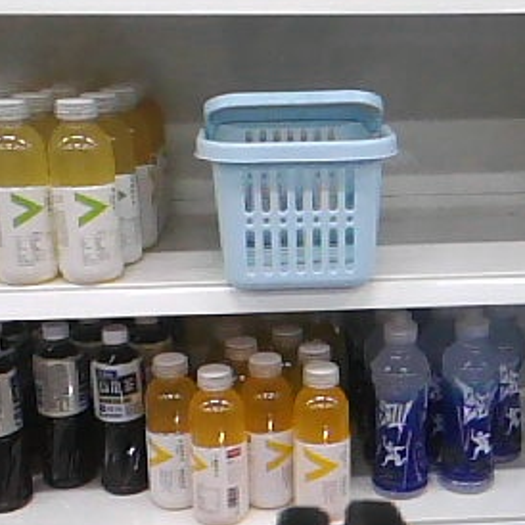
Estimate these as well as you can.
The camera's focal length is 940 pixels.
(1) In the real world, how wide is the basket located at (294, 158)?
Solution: 0.162 m
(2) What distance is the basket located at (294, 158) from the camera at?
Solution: 0.890 m
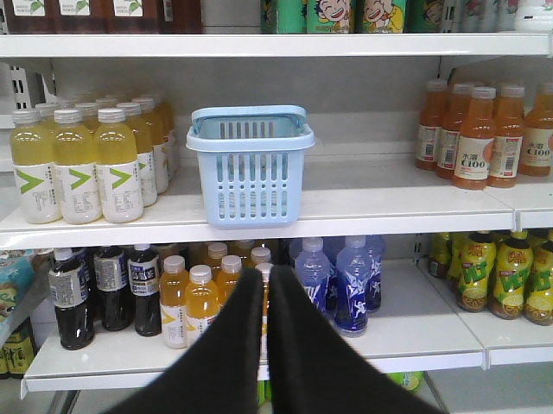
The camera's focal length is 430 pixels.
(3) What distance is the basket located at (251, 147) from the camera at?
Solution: 0.622 m
